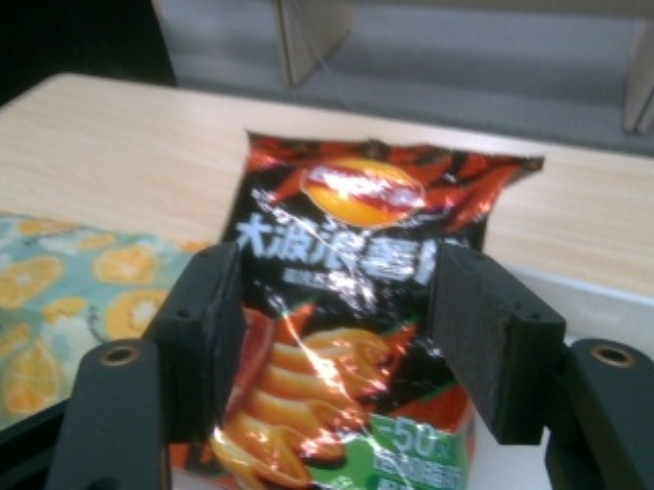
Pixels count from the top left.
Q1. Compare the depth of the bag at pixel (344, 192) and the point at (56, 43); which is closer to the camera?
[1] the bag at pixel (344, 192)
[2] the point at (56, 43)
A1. 1

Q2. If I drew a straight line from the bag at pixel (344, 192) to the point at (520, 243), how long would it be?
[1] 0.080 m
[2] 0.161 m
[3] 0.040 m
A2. 2

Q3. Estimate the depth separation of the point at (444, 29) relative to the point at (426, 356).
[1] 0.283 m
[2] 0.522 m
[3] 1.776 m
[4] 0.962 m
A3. 3

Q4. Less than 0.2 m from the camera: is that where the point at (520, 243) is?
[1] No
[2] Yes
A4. 1

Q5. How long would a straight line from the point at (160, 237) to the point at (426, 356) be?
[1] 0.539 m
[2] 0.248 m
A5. 2

